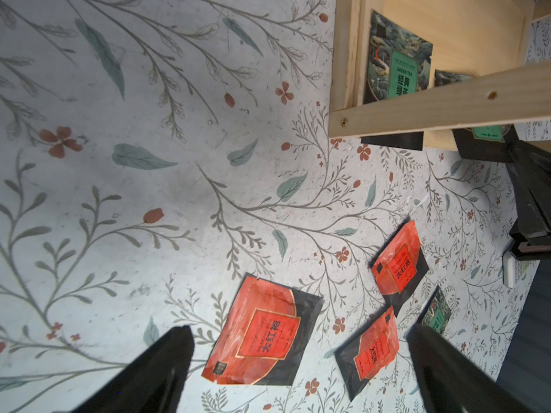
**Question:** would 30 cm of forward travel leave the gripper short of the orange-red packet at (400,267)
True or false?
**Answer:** False.

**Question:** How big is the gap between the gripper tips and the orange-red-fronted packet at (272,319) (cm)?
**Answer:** ~11.0 cm.

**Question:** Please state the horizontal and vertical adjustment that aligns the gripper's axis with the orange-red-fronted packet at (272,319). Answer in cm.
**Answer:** Left by 2.2 cm; down by 8.0 cm.

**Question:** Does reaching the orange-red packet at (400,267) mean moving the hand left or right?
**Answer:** Right.

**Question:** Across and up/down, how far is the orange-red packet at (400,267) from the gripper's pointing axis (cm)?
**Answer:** Right by 12.0 cm; down by 9.4 cm.

